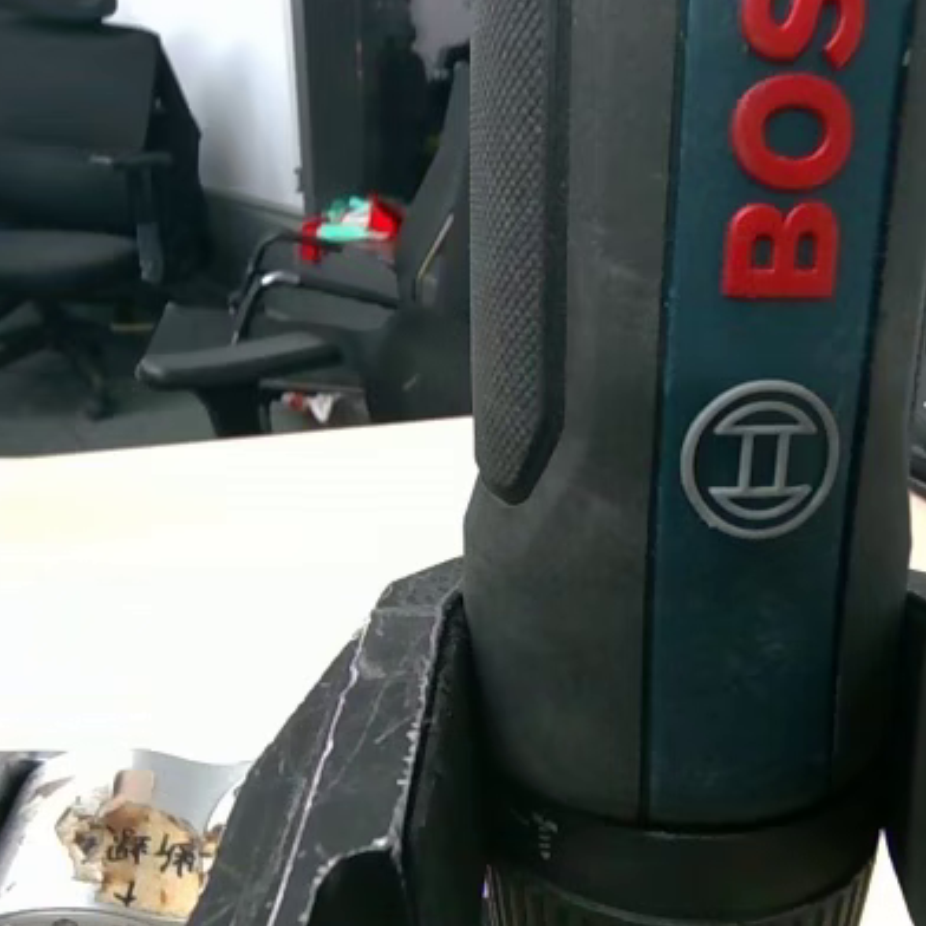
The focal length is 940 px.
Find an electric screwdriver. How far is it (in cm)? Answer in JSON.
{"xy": [712, 98], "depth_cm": 5.8}
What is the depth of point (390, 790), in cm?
5.9
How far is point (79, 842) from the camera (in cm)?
21.1
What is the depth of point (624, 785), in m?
0.072
